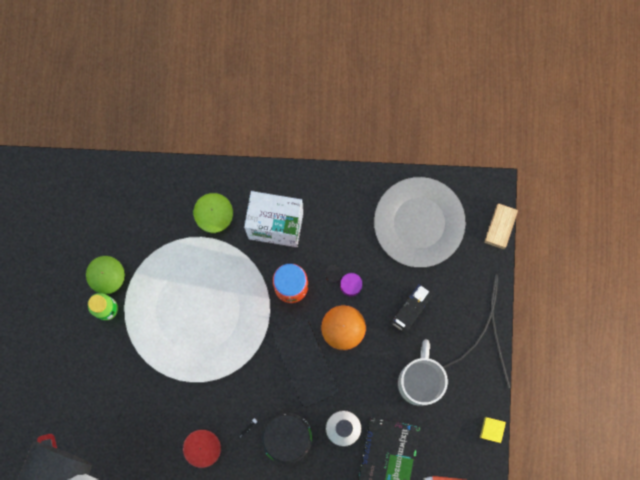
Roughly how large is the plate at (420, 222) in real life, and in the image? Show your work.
Real size ≈ 16.7 cm
Edge pixels: (374, 222), (464, 222)
Size in pixels = 464 − 374 = 90 px
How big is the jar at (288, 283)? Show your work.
Real size ≈ 6.0 cm
Edge pixels: (273, 283), (307, 283)
Size in pixels = 307 − 273 = 34 px
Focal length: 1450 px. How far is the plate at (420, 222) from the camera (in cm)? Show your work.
Depth = focal length × real size ÷ size in pixels = 1450 × 16.7 ÷ 90 = 269.1 cm
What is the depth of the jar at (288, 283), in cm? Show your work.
Depth = focal length × real size ÷ size in pixels = 1450 × 6.0 ÷ 34 = 255.9 cm
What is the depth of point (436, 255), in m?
2.689
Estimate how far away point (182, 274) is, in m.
2.693
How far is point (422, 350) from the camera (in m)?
2.645
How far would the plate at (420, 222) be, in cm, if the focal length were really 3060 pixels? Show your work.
Depth = focal length × real size ÷ size in pixels = 3060 × 16.7 ÷ 90 = 567.8 cm
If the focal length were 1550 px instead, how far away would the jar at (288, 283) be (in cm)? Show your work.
Depth = focal length × real size ÷ size in pixels = 1550 × 6.0 ÷ 34 = 273.5 cm
